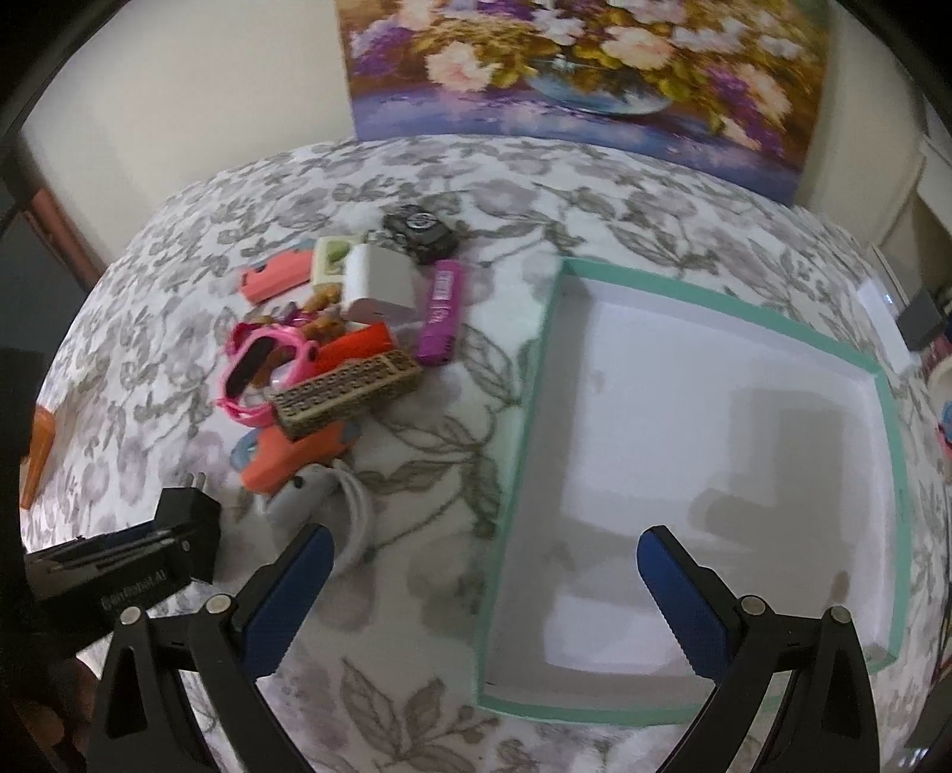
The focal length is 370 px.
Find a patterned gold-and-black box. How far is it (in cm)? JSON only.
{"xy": [347, 393], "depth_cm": 16.3}
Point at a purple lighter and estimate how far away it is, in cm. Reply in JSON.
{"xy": [443, 310], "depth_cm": 21.0}
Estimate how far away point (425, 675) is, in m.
0.137
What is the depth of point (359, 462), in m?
0.184
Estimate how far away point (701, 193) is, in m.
0.285
